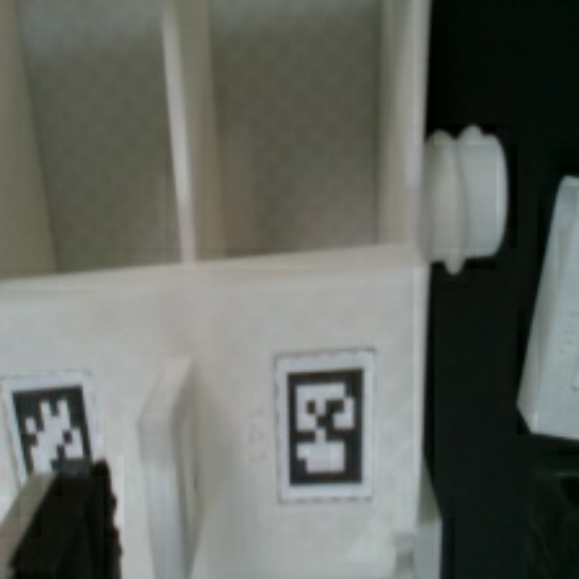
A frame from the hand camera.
range the surface at (259, 427) to the surface at (277, 549): 2 cm
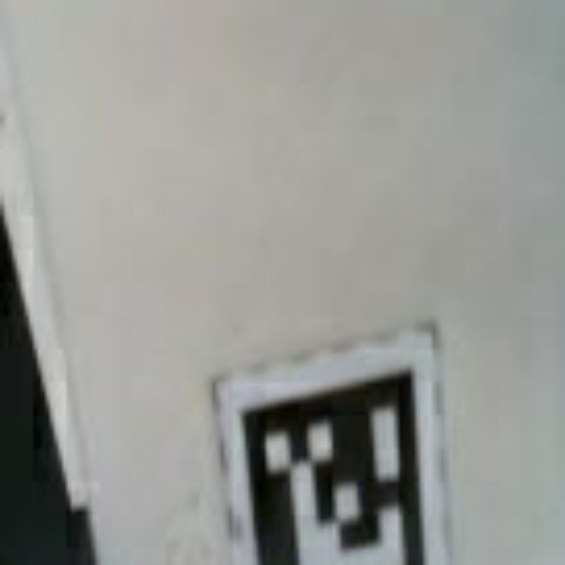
range the surface at (517, 159) to the surface at (168, 280): 4 cm
